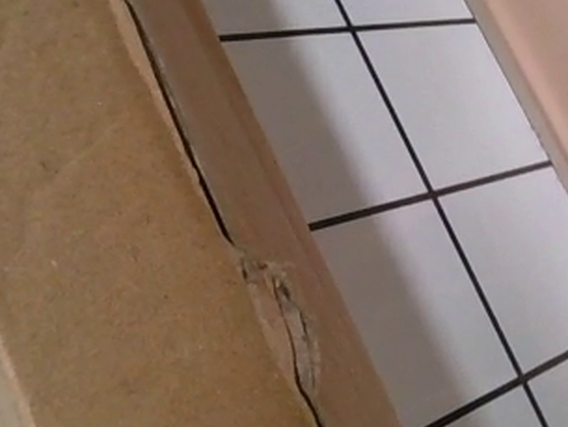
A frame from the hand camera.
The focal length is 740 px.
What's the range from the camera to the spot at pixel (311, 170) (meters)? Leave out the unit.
0.34
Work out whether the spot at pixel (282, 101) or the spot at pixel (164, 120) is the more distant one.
spot at pixel (282, 101)
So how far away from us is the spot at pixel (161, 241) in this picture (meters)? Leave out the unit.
0.10
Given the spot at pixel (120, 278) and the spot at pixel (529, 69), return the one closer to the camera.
spot at pixel (120, 278)
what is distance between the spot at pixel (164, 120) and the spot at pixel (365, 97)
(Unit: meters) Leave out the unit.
0.28
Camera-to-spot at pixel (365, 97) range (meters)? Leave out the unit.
0.37
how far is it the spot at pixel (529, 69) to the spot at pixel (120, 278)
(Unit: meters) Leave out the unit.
0.40
